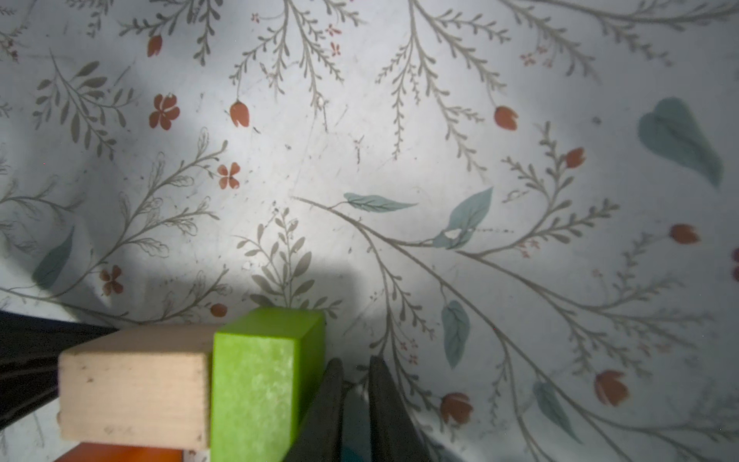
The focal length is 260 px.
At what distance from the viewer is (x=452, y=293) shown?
9.9cm

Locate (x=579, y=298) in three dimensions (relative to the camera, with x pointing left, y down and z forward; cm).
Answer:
(-7.9, 2.4, 9.3)

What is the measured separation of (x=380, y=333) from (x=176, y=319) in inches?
3.61

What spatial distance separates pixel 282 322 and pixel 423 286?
54 millimetres

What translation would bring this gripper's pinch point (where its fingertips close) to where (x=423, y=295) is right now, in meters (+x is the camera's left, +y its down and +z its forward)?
(-0.025, -0.025, 0.006)

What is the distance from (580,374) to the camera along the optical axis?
0.09 m

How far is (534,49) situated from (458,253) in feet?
0.25

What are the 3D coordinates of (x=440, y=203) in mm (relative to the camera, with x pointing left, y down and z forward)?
(-32, -8, 101)

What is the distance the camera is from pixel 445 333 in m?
0.10

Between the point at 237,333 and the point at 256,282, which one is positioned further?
the point at 256,282

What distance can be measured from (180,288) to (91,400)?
4.3 cm

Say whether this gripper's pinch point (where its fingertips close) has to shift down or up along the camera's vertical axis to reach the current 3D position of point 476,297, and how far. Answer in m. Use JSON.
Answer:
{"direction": "up", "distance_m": 0.026}

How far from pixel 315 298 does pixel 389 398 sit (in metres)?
0.04

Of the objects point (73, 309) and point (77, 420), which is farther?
point (73, 309)

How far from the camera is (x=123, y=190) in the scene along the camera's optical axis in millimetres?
124

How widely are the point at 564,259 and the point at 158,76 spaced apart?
18.9 cm

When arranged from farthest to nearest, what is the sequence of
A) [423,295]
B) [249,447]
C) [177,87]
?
[177,87], [423,295], [249,447]

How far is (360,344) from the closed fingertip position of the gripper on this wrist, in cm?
1.1

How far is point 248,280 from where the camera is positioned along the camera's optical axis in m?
0.11

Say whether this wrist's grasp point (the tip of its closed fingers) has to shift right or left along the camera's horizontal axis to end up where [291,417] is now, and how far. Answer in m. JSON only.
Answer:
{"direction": "left", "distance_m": 0.020}

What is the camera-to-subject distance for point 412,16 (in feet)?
0.34

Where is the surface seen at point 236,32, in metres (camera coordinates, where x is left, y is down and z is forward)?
(0.055, -0.082, 0.118)

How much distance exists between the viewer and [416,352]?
0.10 metres

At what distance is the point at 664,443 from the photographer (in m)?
0.09

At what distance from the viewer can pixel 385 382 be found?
3.32 inches

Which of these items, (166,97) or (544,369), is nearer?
(544,369)

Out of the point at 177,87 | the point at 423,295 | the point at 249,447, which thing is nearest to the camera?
the point at 249,447
